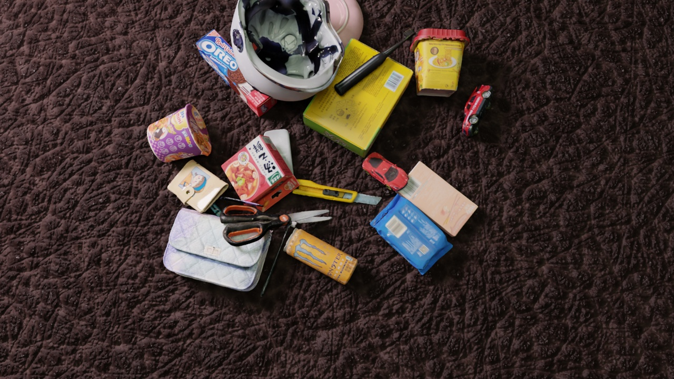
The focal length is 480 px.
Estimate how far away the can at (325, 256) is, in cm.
98.5
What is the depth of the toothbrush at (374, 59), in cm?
101.1
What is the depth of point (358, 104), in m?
1.011
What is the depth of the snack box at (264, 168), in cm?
100.5
